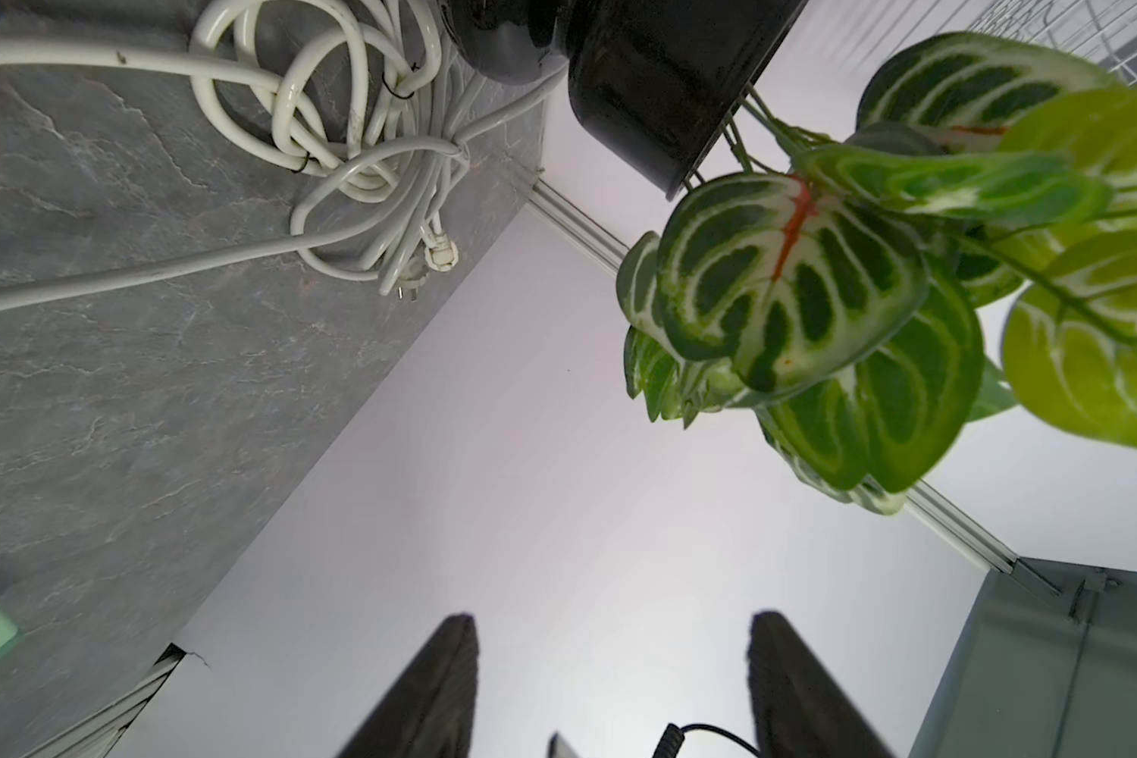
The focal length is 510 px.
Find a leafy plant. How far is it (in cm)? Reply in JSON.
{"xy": [1016, 172], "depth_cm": 8.2}
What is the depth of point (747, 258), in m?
0.115
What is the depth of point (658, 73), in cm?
16.1
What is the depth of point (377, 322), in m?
0.517
